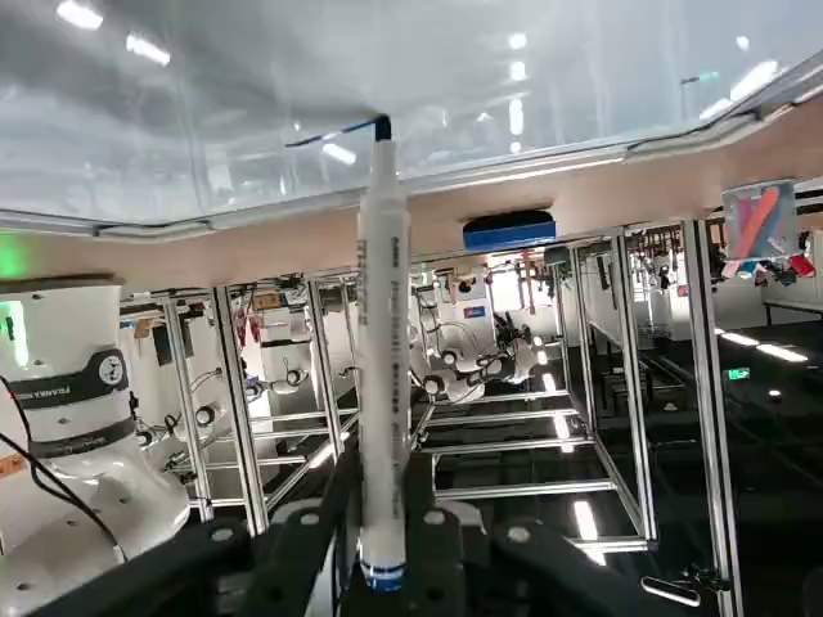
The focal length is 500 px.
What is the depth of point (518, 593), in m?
0.10
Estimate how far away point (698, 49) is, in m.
0.13
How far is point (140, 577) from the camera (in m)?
0.09
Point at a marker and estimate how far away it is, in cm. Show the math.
Pixel: (381, 348)
Opposite edges: (382, 116), (385, 590)
Size in the image = √((385 − 382)² + (590 − 116)²) = 474 px
Physical size ≈ 13.4 cm
Distance = focal length × physical size / size in the image = 500 × 13.4 / 474 = 14.1 cm
